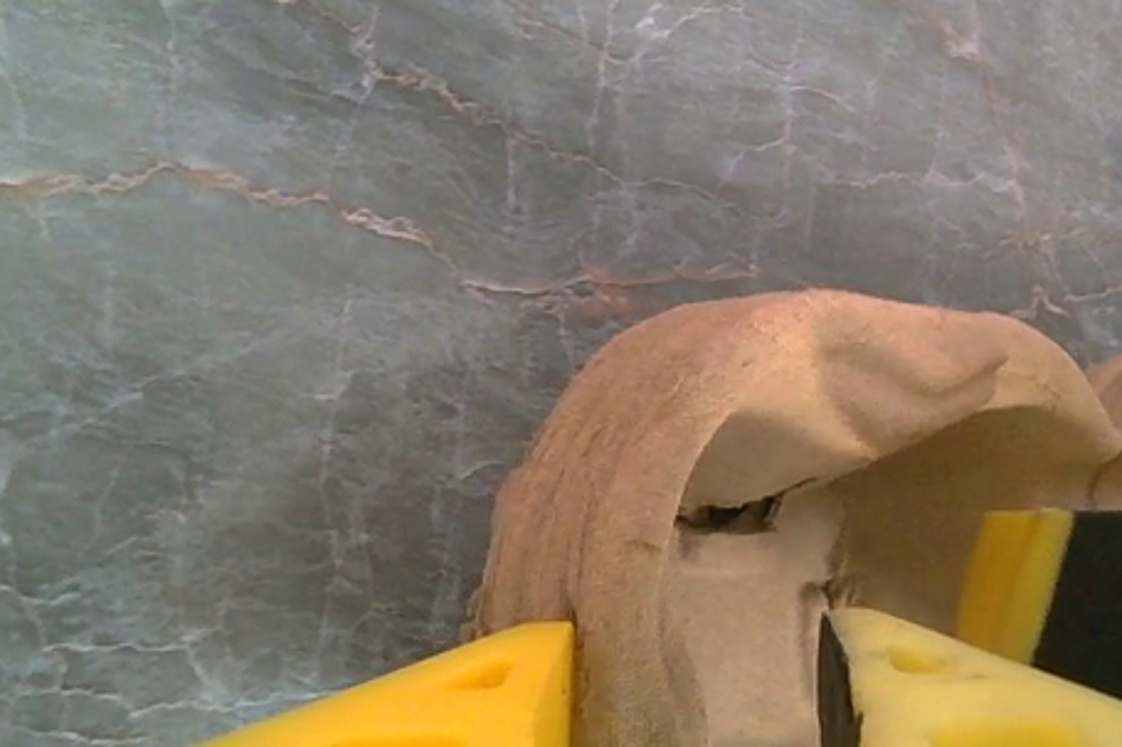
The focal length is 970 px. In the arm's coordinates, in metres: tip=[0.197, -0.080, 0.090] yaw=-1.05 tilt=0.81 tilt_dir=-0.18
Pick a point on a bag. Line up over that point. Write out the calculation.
Bag: pixel (765, 462)
Going straight down, the gripper lands at: (442, 570)
Gap right in the image ≈ 0.022 m
Gap up in the image ≈ 0.018 m
Image right, in the arm's axes = (cos(yaw), sin(yaw)) = (cos(-1.05), sin(-1.05)) = (0.498, -0.867)
Image up, in the arm's axes = (-sin(yaw), cos(yaw)) = (0.867, 0.498)
Move = gap right * image right + gap up * image up = 0.022 * (0.498, -0.867) + 0.018 * (0.867, 0.498) = (0.027, -0.010) m
New position = tip + move = (0.197, -0.080) + (0.027, -0.010) = (0.224, -0.090) m
Distance to move = sqrt(0.027^2 + (-0.010)^2) = 0.029 m
Lined up to begin with (within 0.02 m)? 0.029 >= 0.02, so no
